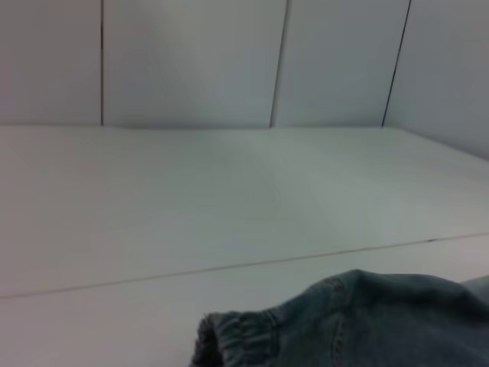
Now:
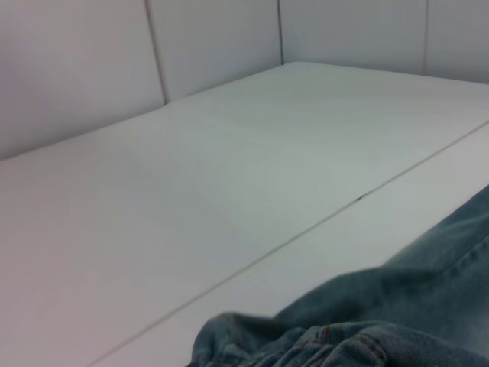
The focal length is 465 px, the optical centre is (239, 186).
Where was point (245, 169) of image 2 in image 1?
[331, 191]
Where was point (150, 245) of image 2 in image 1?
[239, 216]
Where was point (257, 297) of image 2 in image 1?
[322, 276]
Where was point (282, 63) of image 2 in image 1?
[383, 126]
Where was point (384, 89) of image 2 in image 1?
[477, 171]
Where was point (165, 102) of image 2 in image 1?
[271, 126]
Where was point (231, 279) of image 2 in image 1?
[302, 258]
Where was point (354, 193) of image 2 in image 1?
[427, 235]
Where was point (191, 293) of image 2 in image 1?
[267, 256]
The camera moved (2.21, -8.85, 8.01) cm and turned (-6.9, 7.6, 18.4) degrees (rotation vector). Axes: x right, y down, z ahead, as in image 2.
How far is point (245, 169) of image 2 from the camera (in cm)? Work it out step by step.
Match in image 1: (331, 191)
Lens distortion: small
Without the rotation = (331, 191) rotated by (6.9, -7.6, -18.4) degrees = (258, 117)
Parallax in y = 117 − 169 = -52 px
Pixels from centre = 117 − 186 = -69 px
Depth = (focal length × move down − pixels from centre × move ahead) / parallax = (465 × (-8.85) − (-69) × 8.01) / (-52) = (-4115.25 − (-552.69)) / (-52) = -3562.56 / (-52) = 68.5 cm
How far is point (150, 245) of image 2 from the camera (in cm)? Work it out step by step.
Match in image 1: (239, 216)
Lens distortion: small
Without the rotation = (239, 216) rotated by (6.9, -7.6, -18.4) degrees = (179, 169)
Parallax in y = 169 − 245 = -76 px
Pixels from centre = 169 − 186 = -17 px
Depth = (focal length × move down − pixels from centre × move ahead) / parallax = (465 × (-8.85) − (-17) × 8.01) / (-76) = (-4115.25 − (-136.17)) / (-76) = -3979.08 / (-76) = 52.4 cm
